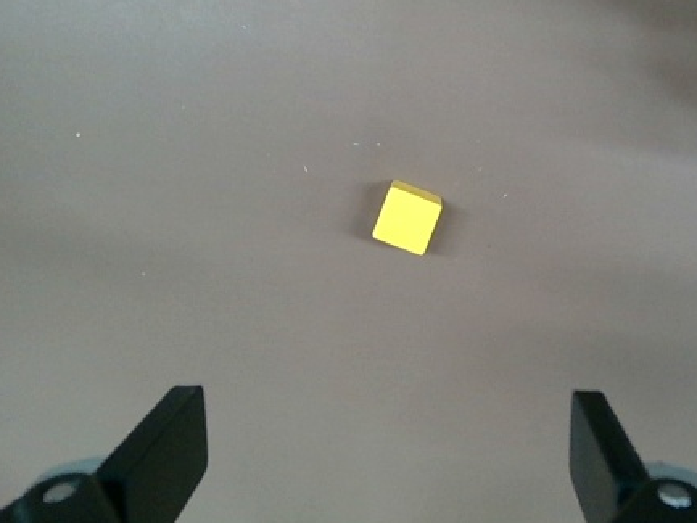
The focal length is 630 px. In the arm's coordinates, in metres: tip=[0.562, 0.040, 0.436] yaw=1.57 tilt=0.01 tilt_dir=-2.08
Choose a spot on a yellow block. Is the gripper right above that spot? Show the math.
Yellow block: at (411, 210)
Where the gripper would land: (422, 197)
Offset right in the image ≈ -0.009 m
Offset up in the image ≈ -0.011 m
Image right, in the arm's axes = (cos(yaw), sin(yaw)) = (cos(1.57), sin(1.57)) = (0.001, 1.000)
Image up, in the arm's axes = (-sin(yaw), cos(yaw)) = (-1.000, 0.001)
Move = offset right × image right + offset up × image up = -0.009 × (0.001, 1.000) + (-0.011) × (-1.000, 0.001) = (0.011, -0.009) m
Goal = tip + move = (0.562, 0.040) + (0.011, -0.009) = (0.573, 0.031) m
Length of the move = √(0.011² + (-0.009)²) = 0.014 m
Lined up (within 0.02 m)? 0.014 < 0.02, so yes
